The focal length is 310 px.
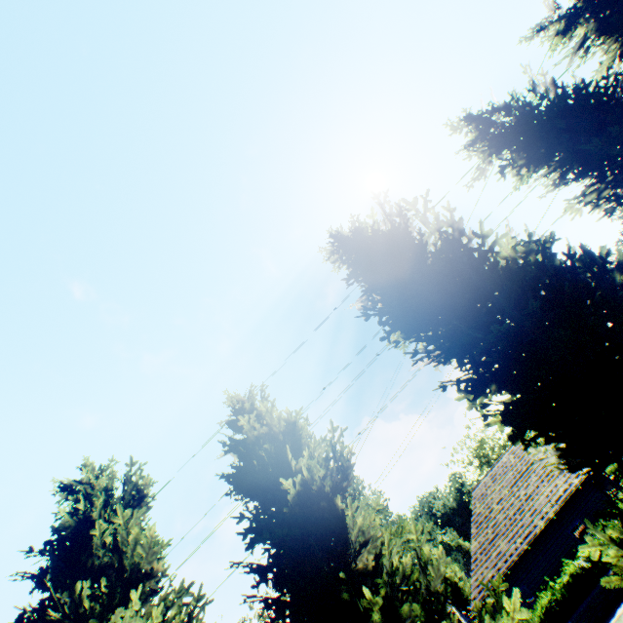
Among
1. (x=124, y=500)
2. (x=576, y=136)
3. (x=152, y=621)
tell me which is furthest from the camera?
(x=124, y=500)

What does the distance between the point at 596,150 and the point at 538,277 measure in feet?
12.5

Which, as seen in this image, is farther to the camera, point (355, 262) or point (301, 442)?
point (355, 262)

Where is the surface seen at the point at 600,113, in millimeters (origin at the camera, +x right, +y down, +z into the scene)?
(6748, -4629, 7299)

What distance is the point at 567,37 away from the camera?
1104 cm

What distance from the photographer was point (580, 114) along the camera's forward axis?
736 cm

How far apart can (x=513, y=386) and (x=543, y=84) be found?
8113 mm

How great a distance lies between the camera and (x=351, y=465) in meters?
6.81

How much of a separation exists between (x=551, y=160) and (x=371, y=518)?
9.91 m

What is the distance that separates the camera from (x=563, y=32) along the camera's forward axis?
1070 cm

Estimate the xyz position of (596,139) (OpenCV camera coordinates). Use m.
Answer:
(6.15, -3.71, 6.75)

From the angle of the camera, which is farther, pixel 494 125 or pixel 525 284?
pixel 494 125

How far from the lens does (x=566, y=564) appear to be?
1623cm

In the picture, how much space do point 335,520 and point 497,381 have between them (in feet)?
13.4

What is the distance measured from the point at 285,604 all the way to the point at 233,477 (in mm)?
2500

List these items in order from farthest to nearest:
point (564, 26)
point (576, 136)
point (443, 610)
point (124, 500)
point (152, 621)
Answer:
1. point (564, 26)
2. point (124, 500)
3. point (576, 136)
4. point (152, 621)
5. point (443, 610)

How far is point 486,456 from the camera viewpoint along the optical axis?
65630mm

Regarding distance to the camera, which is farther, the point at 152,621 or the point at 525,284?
the point at 152,621

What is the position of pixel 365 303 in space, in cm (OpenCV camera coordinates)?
(152, -23, 882)

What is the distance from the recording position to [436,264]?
686 cm

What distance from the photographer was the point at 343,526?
563 cm

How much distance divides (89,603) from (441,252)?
1068 centimetres

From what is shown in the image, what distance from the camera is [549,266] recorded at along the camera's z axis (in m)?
5.48
